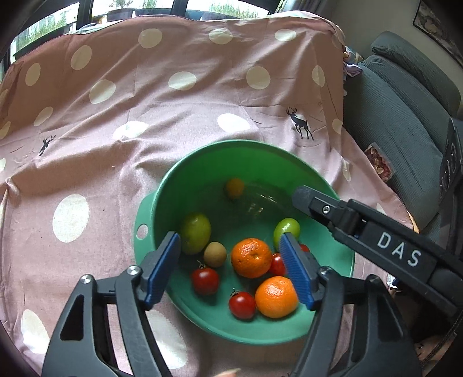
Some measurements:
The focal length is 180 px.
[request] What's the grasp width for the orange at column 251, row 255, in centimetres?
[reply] 4.3 centimetres
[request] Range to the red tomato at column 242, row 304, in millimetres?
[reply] 151 millimetres
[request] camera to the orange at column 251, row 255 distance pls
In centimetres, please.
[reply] 17.0 centimetres
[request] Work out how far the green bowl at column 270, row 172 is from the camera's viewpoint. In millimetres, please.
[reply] 236 millimetres
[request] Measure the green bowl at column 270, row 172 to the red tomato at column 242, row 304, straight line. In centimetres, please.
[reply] 16.8 centimetres
